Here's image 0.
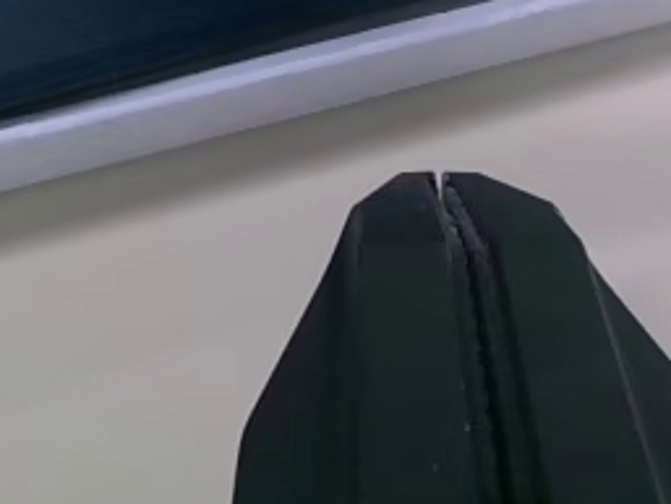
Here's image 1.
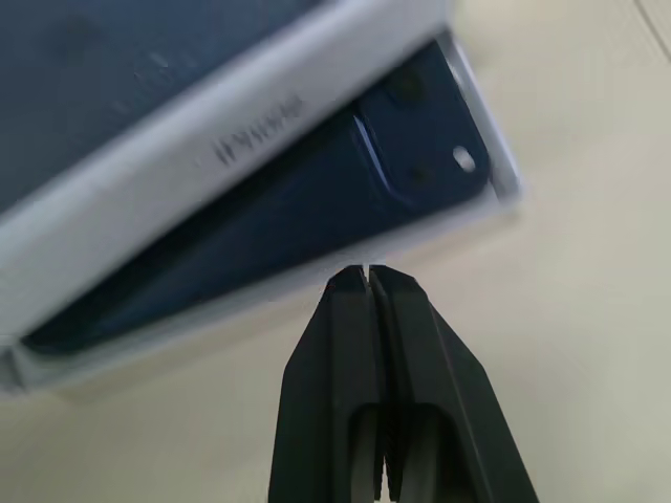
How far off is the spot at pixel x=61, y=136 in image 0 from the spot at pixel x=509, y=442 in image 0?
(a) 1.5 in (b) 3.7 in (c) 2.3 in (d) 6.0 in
(b) 3.7 in
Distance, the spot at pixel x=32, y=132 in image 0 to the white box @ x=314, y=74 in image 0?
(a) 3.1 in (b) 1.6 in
(b) 1.6 in
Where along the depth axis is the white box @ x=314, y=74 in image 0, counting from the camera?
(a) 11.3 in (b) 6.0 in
(b) 6.0 in
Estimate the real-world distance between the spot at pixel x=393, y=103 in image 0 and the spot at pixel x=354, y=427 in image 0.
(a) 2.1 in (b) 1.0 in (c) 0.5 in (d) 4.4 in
(d) 4.4 in
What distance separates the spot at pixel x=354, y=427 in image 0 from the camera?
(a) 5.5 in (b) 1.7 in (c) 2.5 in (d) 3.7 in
(c) 2.5 in
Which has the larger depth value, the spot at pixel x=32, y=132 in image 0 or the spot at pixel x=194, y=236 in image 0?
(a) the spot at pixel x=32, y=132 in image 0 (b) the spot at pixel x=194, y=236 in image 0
(b) the spot at pixel x=194, y=236 in image 0
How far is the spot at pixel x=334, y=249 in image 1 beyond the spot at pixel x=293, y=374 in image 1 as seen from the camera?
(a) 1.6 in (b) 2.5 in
(b) 2.5 in
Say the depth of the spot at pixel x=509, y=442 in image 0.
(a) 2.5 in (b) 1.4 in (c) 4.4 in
(a) 2.5 in
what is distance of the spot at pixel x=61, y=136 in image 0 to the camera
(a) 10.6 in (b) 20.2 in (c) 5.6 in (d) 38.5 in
(c) 5.6 in
